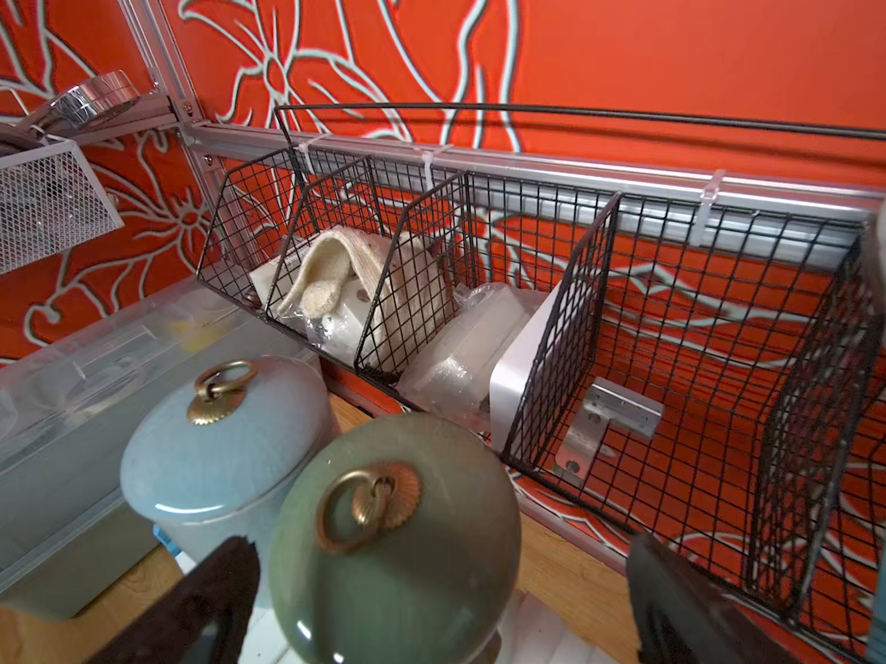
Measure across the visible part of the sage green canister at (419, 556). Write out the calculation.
Physical span: about 7.4 cm
Endpoints: (276, 526), (515, 577)
Apparent span = sqrt((515 - 276)^2 + (577 - 526)^2) = 244 px
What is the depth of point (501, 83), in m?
0.29
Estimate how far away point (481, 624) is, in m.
0.10
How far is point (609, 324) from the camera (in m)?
0.32
